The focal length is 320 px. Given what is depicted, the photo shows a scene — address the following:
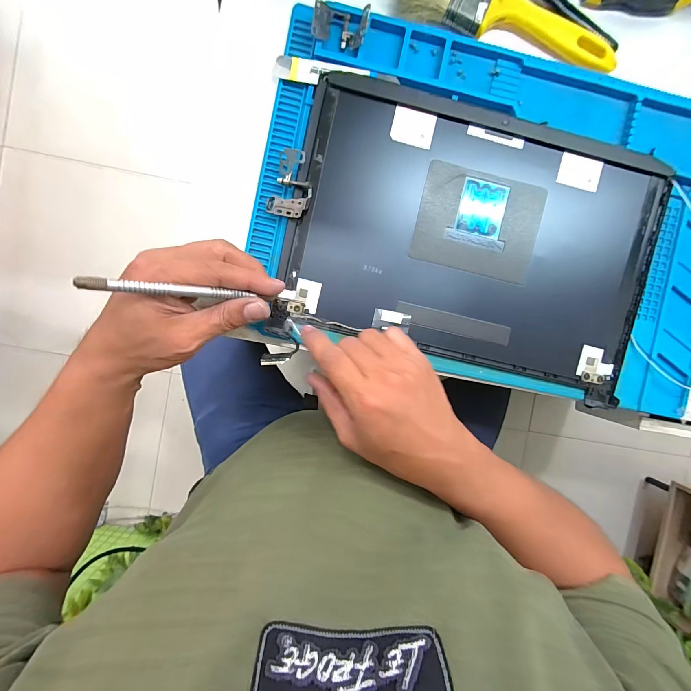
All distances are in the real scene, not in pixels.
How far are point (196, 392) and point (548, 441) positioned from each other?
1138mm

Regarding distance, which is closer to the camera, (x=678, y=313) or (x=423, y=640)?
(x=423, y=640)

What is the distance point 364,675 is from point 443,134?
0.41 metres

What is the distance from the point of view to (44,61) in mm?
1067

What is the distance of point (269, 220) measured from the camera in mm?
315

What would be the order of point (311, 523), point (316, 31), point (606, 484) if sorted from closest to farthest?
point (311, 523), point (316, 31), point (606, 484)

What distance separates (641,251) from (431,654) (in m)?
0.40

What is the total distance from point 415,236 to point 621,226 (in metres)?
0.21

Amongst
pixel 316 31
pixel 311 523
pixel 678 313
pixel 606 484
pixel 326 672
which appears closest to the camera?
pixel 326 672

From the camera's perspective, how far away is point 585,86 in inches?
12.73

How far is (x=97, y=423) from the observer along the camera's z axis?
0.26 m

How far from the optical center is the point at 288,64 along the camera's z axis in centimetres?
30.4

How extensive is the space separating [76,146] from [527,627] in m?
1.72

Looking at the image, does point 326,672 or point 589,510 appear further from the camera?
point 589,510

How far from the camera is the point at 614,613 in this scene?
25.1 centimetres

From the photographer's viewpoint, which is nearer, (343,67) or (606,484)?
(343,67)

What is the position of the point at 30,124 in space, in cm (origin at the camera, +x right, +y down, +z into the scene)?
(-102.2, -71.7, 104.6)

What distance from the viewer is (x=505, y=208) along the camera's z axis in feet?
1.04

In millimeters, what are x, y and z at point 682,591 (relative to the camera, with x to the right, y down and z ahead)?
(1029, 751, 974)

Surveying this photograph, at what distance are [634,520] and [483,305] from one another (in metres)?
1.35

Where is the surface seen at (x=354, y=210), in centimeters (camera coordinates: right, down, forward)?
(0.9, -13.1, 30.9)

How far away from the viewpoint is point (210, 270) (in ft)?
0.77

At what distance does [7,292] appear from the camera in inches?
41.64
